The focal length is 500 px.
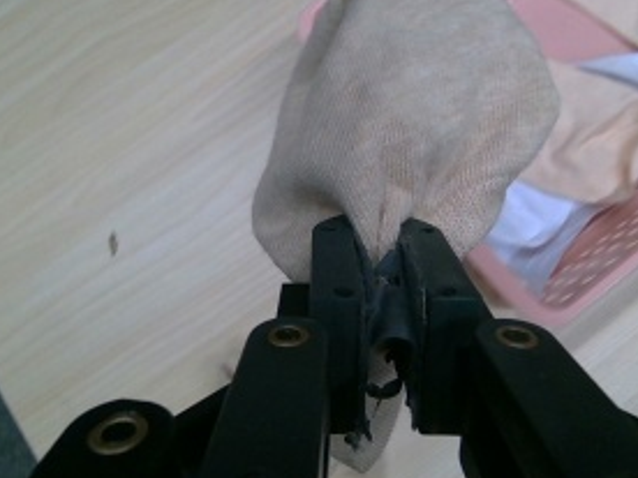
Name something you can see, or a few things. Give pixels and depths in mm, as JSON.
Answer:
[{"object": "sock", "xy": [412, 118], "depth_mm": 93}]

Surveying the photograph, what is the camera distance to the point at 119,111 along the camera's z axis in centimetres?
35.8

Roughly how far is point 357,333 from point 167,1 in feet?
1.214

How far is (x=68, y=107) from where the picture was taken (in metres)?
0.361

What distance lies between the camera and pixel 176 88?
0.359 m

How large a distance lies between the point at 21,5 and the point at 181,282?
0.811 ft

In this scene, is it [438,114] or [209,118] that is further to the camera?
[209,118]

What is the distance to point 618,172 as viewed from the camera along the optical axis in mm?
307

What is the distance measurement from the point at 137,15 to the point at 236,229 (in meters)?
0.181

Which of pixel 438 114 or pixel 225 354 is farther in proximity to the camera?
pixel 225 354

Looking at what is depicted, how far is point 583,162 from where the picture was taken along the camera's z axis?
0.307 meters

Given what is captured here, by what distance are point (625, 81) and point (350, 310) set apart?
1.054 ft

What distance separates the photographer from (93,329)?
1.095ft

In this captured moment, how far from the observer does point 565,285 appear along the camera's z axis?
271mm

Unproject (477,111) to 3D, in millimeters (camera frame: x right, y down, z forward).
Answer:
(30, -24, 95)

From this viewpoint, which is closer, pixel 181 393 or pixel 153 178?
pixel 181 393

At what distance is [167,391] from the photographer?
32.4cm

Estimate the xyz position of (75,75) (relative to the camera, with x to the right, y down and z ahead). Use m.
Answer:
(-0.177, -0.119, 0.365)
